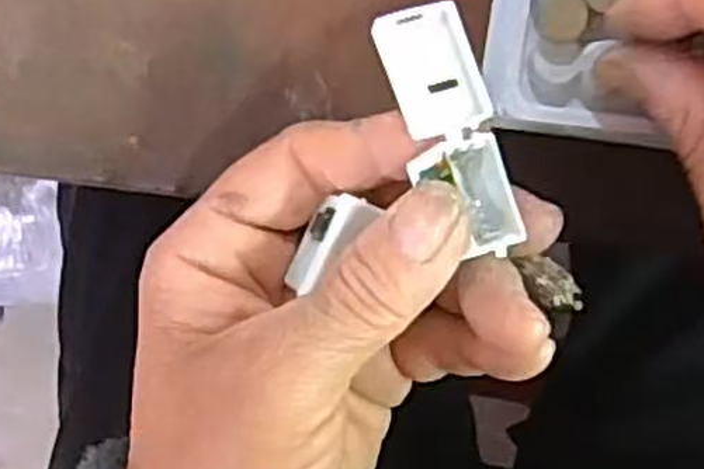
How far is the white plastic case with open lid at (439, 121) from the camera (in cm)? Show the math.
Edge pixels: (413, 8), (480, 258)
Real span ≈ 5.8 cm
Apparent span = sqrt((480 - 413)^2 + (258 - 8)^2) = 259 px
Focal length ≈ 960 px
Distance = focal length * real span / apparent span = 960 * 5.8 / 259 = 21.5 cm
